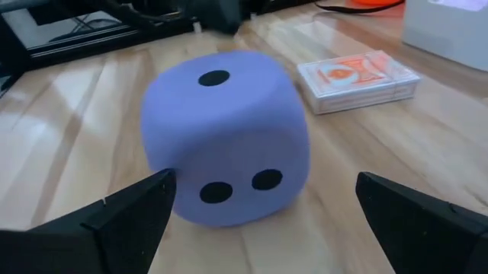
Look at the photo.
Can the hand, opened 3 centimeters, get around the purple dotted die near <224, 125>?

No.

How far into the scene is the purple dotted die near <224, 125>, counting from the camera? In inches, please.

It's about 4 inches away.

